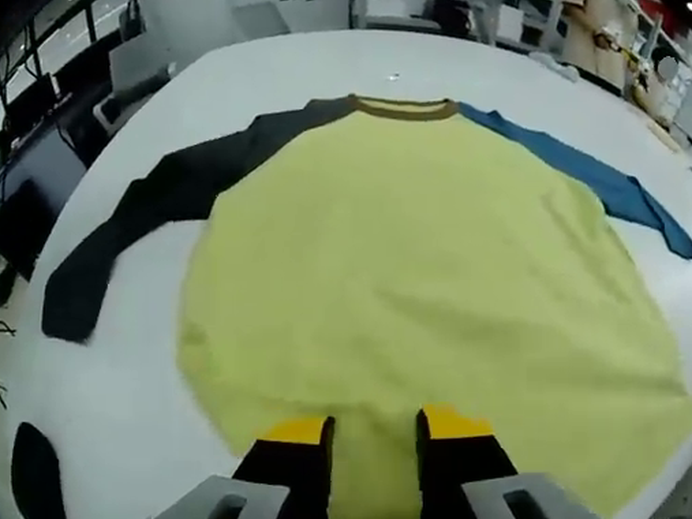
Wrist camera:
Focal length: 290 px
the spot at pixel (418,115) z-depth (metres): 0.285
which farther the spot at pixel (296,273) vs the spot at pixel (440,144): spot at pixel (440,144)
the yellow shirt @ (411,271) distance to camera (metres): 0.166
farthest of the spot at pixel (537,372) and the spot at pixel (520,280): spot at pixel (520,280)
closer: the spot at pixel (314,310) or the spot at pixel (299,444): spot at pixel (299,444)
